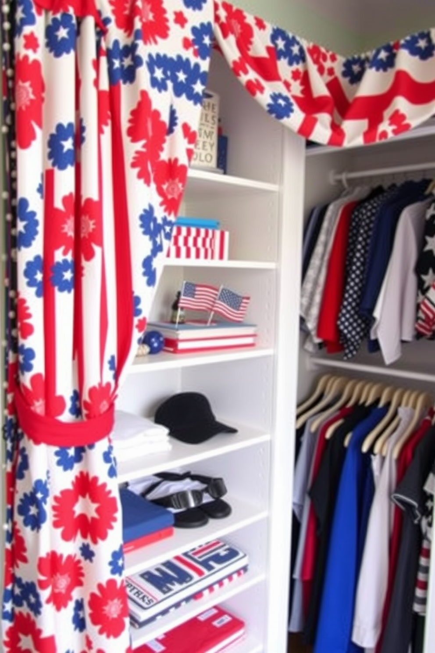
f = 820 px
Query: Tell me the distance from the viewpoint to the white closet shelf at pixel (191, 452).
[A] 1.3 m [B] 2.1 m
Result: [B] 2.1 m
Query: Actual length of the hardcover book with striped cover at pixel (181, 580), please.
[A] 0.6 m [B] 0.3 m
Result: [B] 0.3 m
